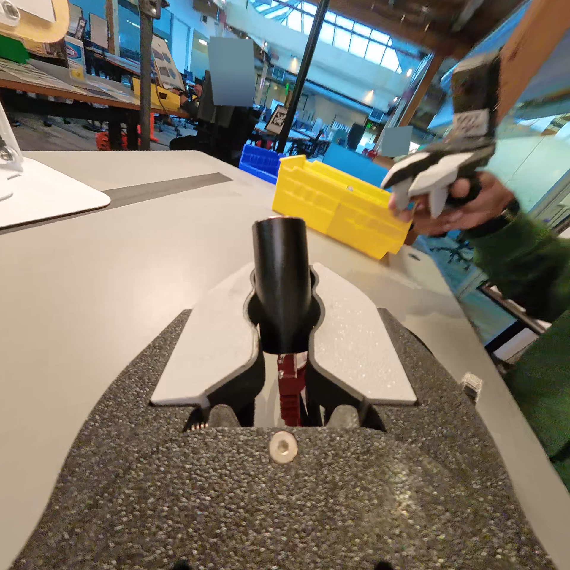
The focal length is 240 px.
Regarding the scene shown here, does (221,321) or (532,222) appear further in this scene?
(532,222)

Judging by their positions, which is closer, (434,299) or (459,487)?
(459,487)

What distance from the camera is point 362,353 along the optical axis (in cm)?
7.5

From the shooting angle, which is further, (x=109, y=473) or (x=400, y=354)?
(x=400, y=354)

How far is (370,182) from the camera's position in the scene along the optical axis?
0.908m

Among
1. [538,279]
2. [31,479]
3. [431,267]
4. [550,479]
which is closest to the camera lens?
[31,479]

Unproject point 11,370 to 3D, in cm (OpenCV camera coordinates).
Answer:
(-16.5, 5.2, 14.4)

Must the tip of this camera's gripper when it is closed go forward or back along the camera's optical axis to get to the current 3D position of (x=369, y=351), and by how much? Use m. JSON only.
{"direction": "back", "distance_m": 0.068}

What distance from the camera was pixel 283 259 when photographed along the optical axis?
8.6 centimetres

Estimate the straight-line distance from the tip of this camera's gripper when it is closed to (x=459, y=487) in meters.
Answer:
0.115

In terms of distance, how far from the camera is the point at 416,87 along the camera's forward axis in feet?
15.848

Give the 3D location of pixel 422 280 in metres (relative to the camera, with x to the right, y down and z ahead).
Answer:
(0.289, -0.008, 0.504)

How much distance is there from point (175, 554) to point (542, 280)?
514 millimetres

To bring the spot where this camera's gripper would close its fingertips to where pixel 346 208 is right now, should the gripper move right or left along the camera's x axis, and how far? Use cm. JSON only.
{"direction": "right", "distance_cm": 12.2}

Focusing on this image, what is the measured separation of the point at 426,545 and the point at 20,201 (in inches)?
15.98

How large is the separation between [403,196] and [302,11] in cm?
711.1

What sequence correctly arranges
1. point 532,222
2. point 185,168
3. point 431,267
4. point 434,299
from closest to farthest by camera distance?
1. point 532,222
2. point 434,299
3. point 185,168
4. point 431,267

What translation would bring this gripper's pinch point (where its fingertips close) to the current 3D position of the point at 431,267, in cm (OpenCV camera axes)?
(36.8, -3.3, 45.7)

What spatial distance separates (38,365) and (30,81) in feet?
5.790

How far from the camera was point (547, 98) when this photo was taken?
11.550 ft

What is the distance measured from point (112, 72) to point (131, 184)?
5506 mm

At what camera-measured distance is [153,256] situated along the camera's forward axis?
0.888 ft

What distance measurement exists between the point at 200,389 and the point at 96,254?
0.254m

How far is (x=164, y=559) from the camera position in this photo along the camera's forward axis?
0.121 ft

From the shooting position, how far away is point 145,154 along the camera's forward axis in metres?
0.538

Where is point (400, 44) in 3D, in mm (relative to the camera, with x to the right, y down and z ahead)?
(2359, -4935, 4905)

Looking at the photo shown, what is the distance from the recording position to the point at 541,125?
329.9cm
